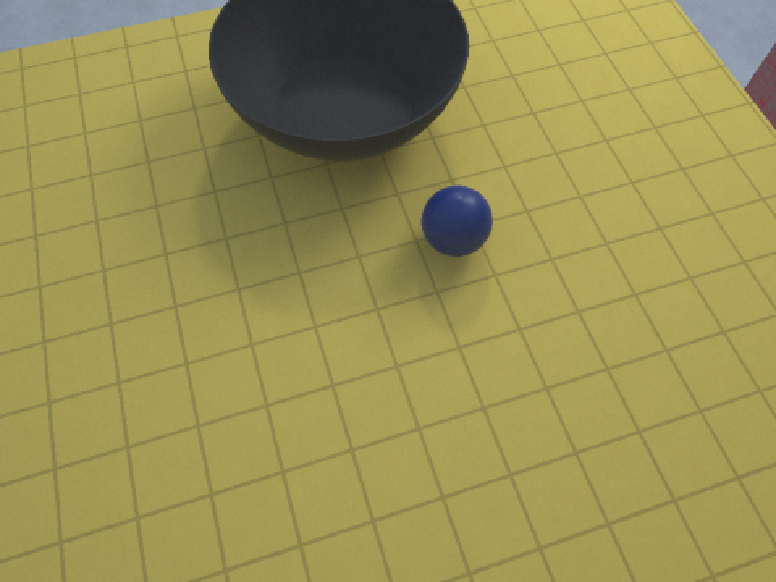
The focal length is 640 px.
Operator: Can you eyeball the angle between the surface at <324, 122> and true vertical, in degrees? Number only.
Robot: 90
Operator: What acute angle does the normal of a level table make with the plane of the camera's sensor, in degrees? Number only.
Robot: 62
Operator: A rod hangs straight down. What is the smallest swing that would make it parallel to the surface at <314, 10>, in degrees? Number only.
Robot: 32
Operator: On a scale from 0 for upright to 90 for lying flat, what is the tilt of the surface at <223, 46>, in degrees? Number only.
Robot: 18
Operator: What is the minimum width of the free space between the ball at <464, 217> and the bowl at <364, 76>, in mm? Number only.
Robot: 33
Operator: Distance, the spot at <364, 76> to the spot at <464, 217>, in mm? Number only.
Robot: 149
